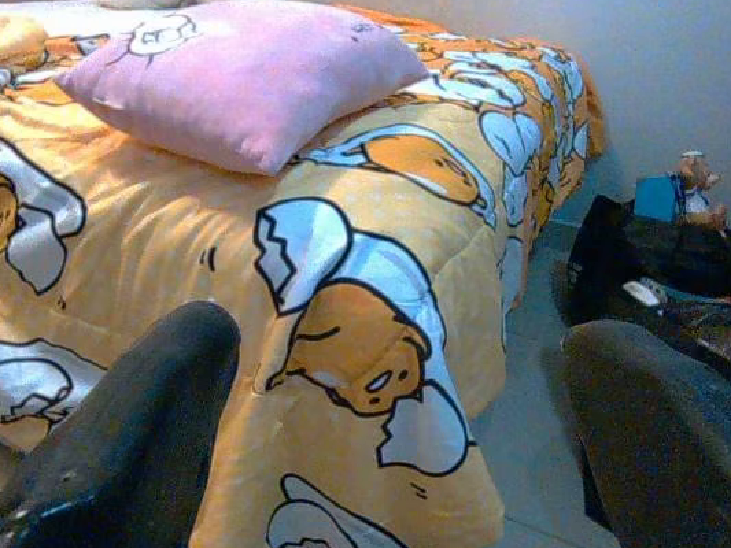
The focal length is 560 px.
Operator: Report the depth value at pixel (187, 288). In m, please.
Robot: Looks like 0.531 metres.
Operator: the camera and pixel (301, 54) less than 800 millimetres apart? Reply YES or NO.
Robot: YES
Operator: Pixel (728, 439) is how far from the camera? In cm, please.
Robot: About 6.5 centimetres from the camera.
